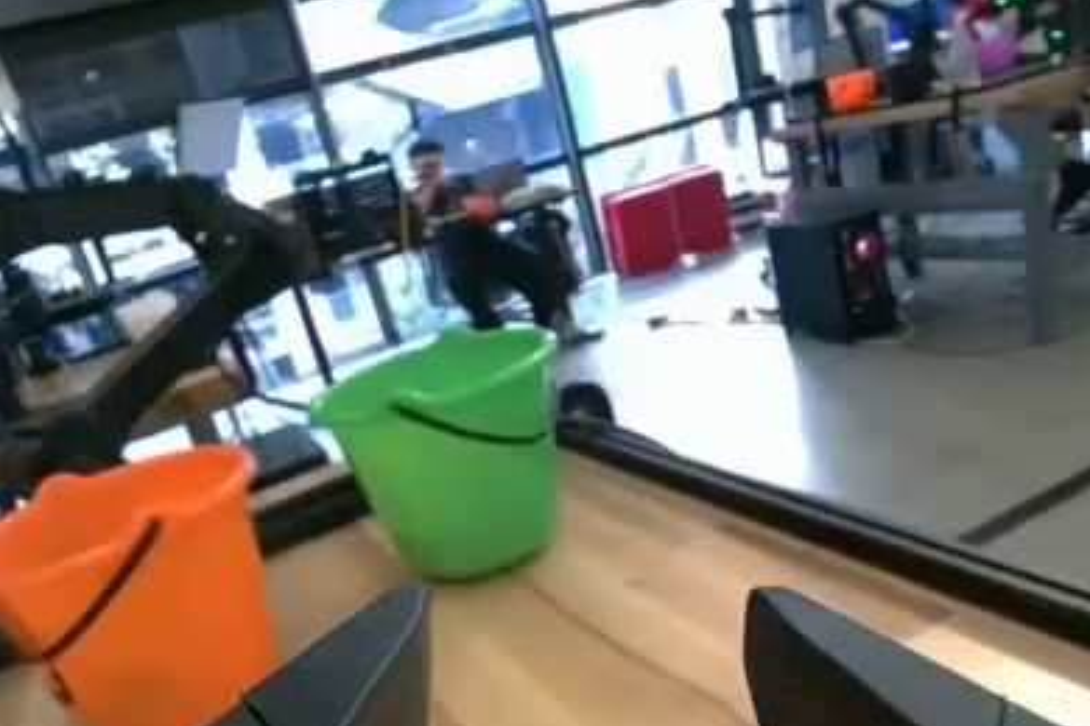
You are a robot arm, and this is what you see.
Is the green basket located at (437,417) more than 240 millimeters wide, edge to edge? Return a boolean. False
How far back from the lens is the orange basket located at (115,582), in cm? 42.7 centimeters
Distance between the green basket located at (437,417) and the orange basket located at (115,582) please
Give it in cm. 19.0 centimeters
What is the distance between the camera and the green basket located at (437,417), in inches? 20.5 inches
